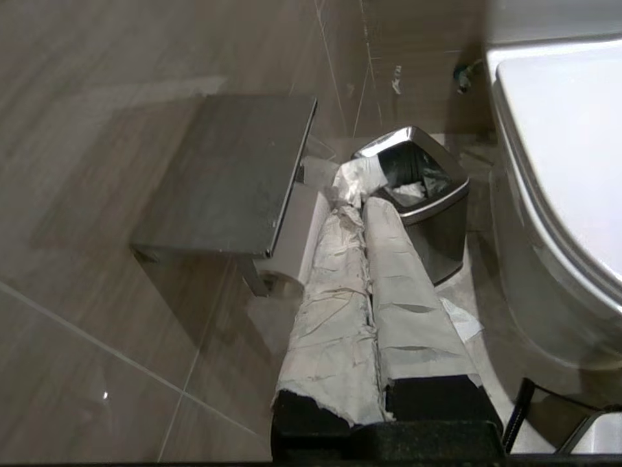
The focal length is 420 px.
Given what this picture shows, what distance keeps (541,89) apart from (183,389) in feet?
2.18

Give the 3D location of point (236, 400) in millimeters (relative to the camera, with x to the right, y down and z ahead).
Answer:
(-80, 177, 445)

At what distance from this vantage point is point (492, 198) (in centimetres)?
110.8

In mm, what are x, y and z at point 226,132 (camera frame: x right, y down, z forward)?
(-69, -82, 344)

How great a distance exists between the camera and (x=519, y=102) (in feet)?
2.14

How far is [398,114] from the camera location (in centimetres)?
129.2

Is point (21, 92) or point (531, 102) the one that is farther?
point (531, 102)

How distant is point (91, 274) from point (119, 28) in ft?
0.53

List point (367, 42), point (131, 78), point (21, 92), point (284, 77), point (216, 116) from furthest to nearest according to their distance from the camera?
point (367, 42) → point (284, 77) → point (216, 116) → point (131, 78) → point (21, 92)

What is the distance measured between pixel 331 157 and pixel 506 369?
56.3 cm

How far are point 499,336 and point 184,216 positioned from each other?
81.9 centimetres

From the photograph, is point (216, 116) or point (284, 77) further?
point (284, 77)

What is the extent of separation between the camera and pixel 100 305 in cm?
26.6

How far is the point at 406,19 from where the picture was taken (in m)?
1.05

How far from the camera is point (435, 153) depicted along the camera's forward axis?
0.86m

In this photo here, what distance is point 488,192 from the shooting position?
115.2 cm

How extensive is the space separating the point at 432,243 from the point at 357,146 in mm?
305

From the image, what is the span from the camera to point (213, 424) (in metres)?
0.40

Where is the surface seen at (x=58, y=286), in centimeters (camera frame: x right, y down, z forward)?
(-14.1, 3.0, 23.5)

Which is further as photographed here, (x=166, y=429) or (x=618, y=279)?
(x=618, y=279)

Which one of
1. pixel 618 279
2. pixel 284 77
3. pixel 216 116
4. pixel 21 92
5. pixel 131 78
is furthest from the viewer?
pixel 284 77

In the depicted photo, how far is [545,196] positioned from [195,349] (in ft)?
1.54

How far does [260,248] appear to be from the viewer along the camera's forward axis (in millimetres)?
267
